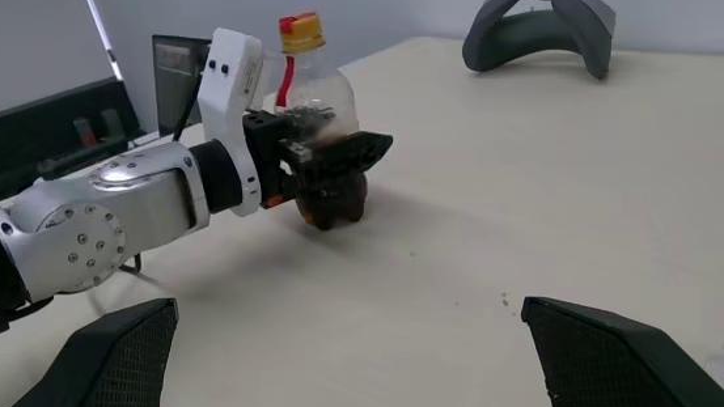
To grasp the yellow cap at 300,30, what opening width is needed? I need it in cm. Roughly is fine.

3 centimeters.

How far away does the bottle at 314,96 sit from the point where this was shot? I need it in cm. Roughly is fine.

36 centimeters.

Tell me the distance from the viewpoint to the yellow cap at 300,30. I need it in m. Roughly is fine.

0.34 meters.

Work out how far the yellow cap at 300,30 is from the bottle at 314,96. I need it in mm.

44 millimeters.

